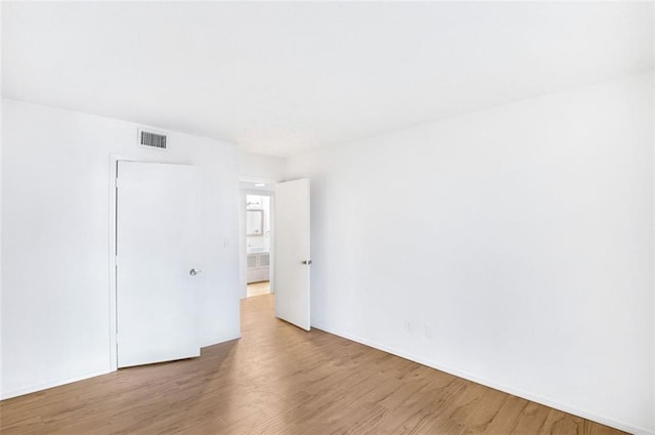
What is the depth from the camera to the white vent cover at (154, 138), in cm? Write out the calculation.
Opposite edges: (139, 137), (167, 142)
True size parallel to the image plane ≈ 30.6 cm
Size in pixels = √((167 − 139)² + (142 − 137)²) = 28 px
Focal length ≈ 310 px
Depth = focal length × true size / size in pixels = 310 × 30.6 / 28 = 338.8 cm
